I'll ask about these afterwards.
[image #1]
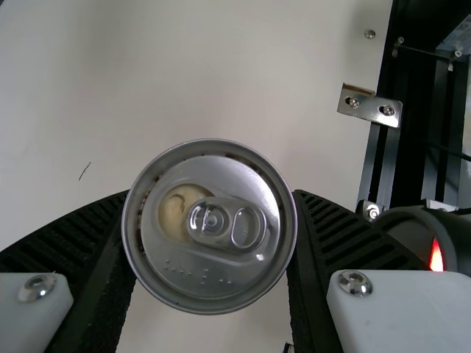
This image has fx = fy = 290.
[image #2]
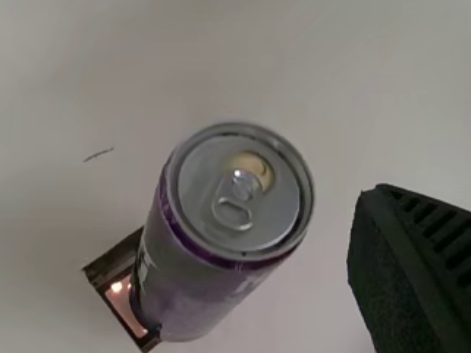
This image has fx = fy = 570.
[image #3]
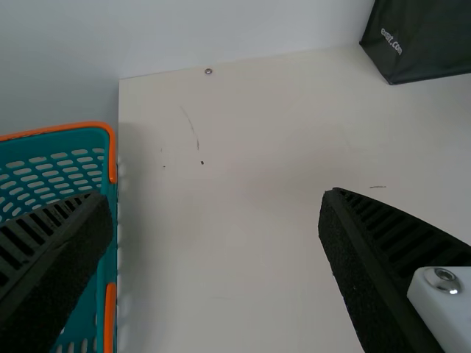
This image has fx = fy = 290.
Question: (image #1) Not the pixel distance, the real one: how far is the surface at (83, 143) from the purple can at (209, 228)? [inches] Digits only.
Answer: 10.4

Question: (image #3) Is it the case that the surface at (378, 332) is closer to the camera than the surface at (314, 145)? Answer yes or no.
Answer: yes

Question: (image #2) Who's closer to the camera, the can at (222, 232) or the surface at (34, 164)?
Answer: can at (222, 232)

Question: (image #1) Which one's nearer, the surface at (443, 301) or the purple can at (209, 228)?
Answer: surface at (443, 301)

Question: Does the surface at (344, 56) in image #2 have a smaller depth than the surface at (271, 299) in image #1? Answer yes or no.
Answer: no

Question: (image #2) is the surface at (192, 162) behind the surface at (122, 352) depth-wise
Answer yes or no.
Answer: no

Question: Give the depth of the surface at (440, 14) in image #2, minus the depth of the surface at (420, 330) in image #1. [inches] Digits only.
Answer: 16.8

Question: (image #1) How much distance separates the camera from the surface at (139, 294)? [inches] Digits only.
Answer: 10.4

